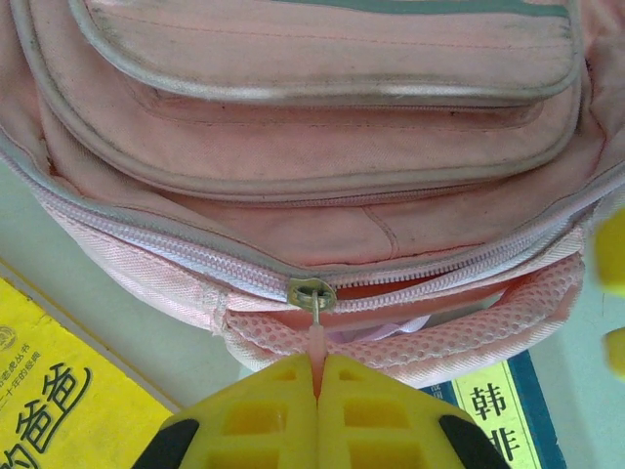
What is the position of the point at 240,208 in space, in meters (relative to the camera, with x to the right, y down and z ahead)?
(-0.026, -0.009, 0.136)

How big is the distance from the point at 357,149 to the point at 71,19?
0.354 ft

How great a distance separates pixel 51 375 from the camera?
156mm

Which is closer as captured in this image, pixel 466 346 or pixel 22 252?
pixel 466 346

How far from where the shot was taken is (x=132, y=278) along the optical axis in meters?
0.122

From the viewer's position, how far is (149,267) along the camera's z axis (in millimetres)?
116

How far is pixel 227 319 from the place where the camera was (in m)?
0.124

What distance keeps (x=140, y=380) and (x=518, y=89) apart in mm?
197

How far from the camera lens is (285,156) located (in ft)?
0.452

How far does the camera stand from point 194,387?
0.180 m

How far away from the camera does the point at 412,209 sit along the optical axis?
0.483 feet

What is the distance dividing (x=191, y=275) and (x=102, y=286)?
90 millimetres

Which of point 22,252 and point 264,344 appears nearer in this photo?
point 264,344

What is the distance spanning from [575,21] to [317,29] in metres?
0.113

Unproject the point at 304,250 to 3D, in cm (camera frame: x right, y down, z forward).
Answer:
(-0.3, 0.6, 12.9)

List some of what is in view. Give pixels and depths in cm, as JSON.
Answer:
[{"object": "slider", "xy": [311, 293], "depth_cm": 10.9}]

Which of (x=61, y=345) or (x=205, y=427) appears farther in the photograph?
(x=61, y=345)

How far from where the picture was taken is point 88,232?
0.375ft
